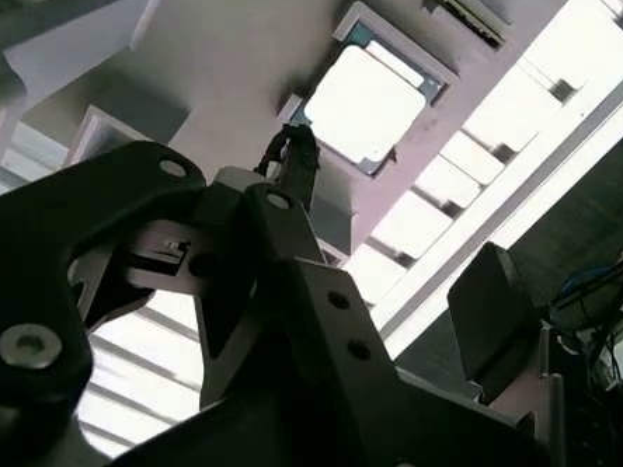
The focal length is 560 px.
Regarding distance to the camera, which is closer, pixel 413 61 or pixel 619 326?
pixel 413 61

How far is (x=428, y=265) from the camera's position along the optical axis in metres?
0.31

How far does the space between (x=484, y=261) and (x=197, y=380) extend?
270mm

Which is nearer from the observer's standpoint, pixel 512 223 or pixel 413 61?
pixel 413 61

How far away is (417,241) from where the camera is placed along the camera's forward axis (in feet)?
1.00

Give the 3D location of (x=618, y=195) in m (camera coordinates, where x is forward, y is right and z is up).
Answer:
(1.180, 0.680, 0.085)

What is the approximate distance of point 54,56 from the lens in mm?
169

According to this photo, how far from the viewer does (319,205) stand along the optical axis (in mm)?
277

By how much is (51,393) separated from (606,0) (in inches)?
10.34

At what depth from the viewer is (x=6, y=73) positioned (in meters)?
0.13

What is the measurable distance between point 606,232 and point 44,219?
1355mm

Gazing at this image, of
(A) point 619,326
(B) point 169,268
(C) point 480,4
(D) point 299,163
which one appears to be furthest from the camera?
(A) point 619,326

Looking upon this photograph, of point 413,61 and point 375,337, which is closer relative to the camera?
point 375,337

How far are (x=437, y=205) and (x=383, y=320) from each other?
0.08 meters

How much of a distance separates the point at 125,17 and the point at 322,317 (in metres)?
0.18

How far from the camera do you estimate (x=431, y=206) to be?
0.961 feet

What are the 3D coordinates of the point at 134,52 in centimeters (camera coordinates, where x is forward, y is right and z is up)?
(25.5, -7.8, 8.0)

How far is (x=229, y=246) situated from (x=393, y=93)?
0.15m

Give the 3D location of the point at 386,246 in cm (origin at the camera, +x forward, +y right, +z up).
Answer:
(30.9, 4.2, -0.7)

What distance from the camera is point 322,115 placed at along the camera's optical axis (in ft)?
0.82

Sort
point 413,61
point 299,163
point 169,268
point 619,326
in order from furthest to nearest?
point 619,326 → point 413,61 → point 299,163 → point 169,268

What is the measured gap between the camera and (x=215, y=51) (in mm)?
252

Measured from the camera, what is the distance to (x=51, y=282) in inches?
2.97
